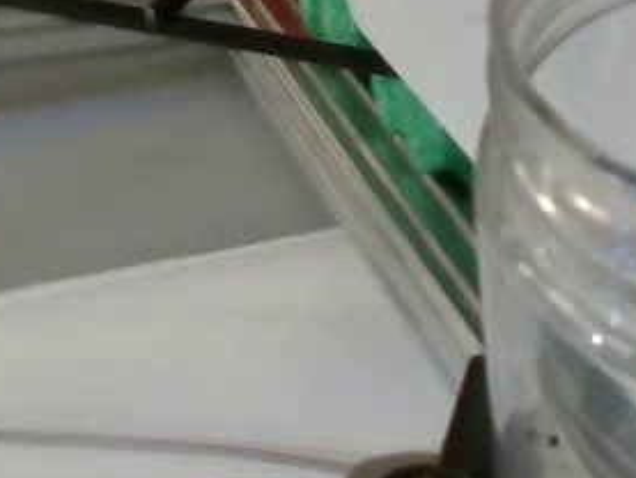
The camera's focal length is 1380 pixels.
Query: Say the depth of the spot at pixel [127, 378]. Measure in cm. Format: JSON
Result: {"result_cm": 90.8}
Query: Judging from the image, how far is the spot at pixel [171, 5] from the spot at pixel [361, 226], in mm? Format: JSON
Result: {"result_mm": 210}
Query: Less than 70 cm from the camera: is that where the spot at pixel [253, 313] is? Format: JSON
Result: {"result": false}
